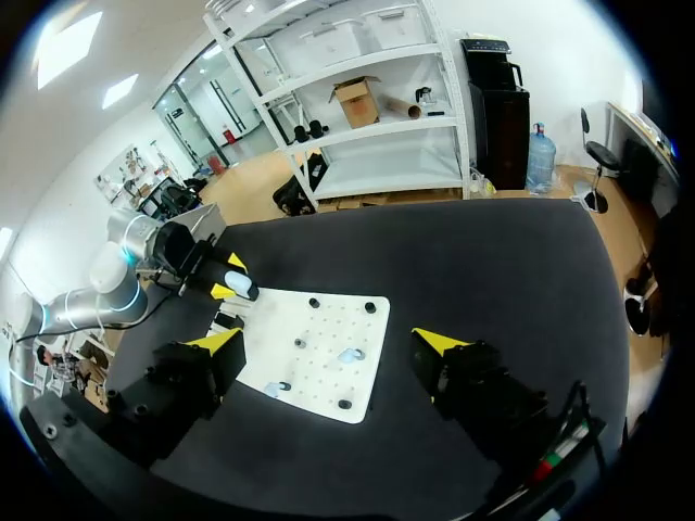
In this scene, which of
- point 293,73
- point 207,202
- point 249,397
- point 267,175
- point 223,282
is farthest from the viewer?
point 207,202

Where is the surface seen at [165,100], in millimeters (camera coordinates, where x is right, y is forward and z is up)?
(-3267, 2783, 2970)

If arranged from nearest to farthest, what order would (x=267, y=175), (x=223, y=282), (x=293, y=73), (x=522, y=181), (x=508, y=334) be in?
(x=508, y=334) → (x=223, y=282) → (x=522, y=181) → (x=293, y=73) → (x=267, y=175)

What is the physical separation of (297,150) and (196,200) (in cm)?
163.2

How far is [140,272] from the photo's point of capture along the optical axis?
50.9cm

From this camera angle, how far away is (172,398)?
4.3 centimetres

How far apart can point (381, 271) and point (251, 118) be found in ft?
13.071

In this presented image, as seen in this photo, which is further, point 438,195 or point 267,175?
point 267,175

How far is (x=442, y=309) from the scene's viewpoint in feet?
0.814

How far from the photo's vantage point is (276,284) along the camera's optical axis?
1.237 ft

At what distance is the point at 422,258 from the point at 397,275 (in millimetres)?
43

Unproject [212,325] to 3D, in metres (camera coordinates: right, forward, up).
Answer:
(-0.222, 0.363, -0.132)

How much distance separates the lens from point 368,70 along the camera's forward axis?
3.955ft

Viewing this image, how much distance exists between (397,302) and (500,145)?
137.4 cm

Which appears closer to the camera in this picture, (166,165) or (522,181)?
(522,181)

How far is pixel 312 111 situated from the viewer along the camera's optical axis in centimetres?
156.1

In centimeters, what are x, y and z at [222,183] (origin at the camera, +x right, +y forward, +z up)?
(-193.8, 352.8, 120.0)

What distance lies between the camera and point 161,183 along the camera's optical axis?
255.6 cm

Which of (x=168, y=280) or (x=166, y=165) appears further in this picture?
(x=166, y=165)

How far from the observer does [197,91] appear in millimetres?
2788

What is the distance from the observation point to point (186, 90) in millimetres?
2763

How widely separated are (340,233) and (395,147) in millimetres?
1599

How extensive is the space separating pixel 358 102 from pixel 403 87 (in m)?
0.509
